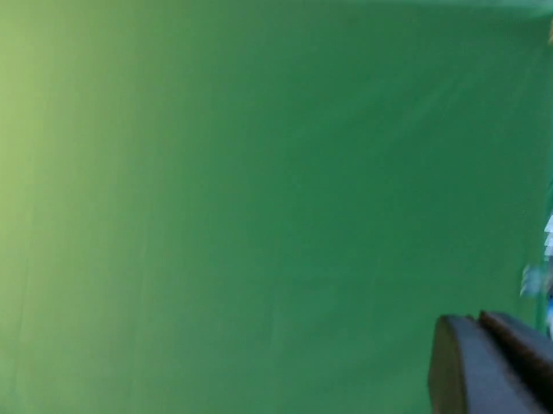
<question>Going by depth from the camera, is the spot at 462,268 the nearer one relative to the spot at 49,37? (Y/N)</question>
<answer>Y</answer>
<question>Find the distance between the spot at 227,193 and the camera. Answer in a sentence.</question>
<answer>Looking through the camera, the spot at 227,193 is about 0.707 m away.</answer>
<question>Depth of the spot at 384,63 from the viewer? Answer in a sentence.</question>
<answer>The depth of the spot at 384,63 is 0.680 m.</answer>
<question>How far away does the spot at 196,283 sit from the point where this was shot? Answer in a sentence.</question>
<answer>The depth of the spot at 196,283 is 0.705 m.</answer>
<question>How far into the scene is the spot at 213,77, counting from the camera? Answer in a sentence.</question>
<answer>Along the camera's viewing axis, the spot at 213,77 is 0.727 m out.</answer>
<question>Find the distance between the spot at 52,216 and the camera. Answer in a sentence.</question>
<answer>Measured from the camera, the spot at 52,216 is 0.762 m away.</answer>
